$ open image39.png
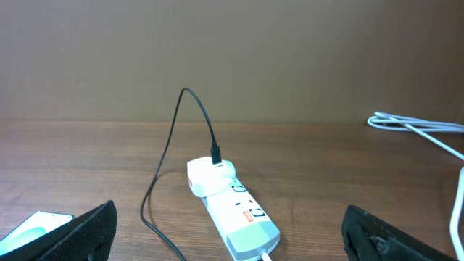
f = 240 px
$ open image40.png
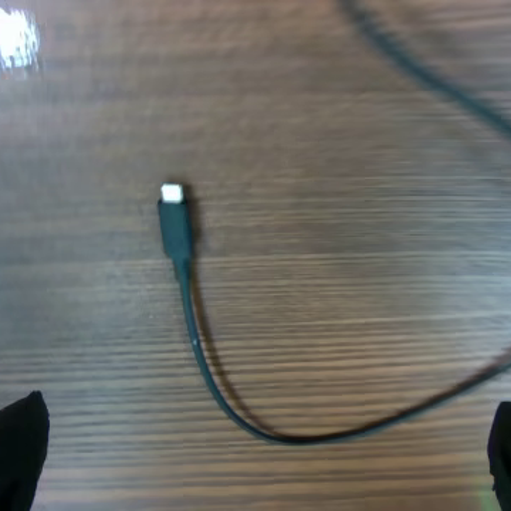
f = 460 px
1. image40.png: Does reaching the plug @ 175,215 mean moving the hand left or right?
left
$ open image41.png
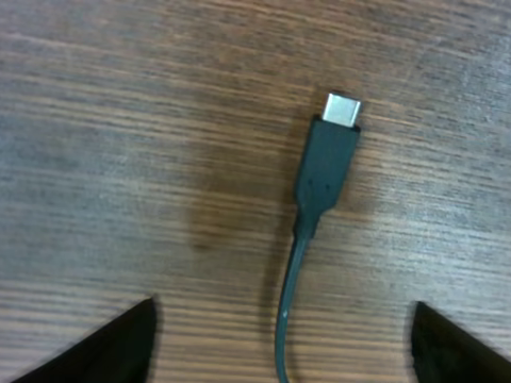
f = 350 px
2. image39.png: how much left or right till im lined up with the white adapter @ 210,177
left by 2.9 cm
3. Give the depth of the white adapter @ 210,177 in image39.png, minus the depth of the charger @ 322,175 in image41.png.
24.8 cm
